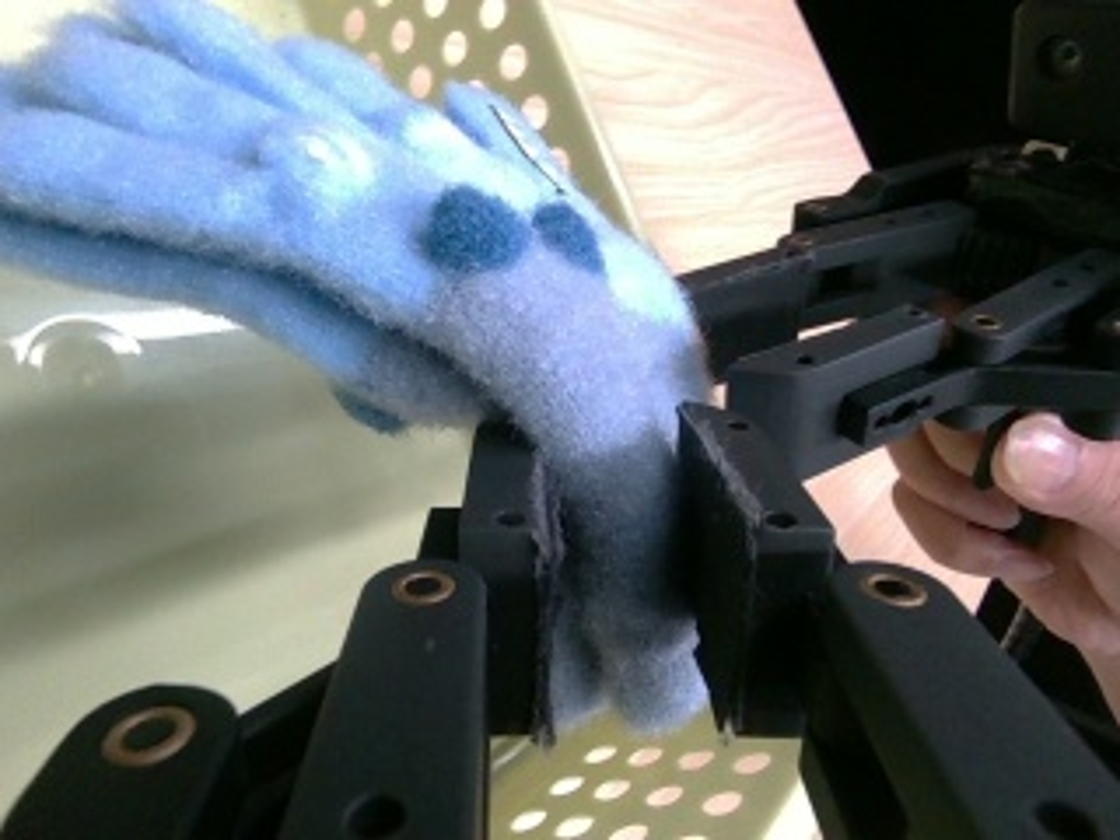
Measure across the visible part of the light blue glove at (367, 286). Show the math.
Actual span ≈ 9.0 cm
Edges: (49, 43), (669, 517)
Apparent span = √((669 − 49)² + (517 − 43)²) = 780 px
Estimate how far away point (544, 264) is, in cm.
9.6
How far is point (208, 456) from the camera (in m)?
0.186
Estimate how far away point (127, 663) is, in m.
0.163
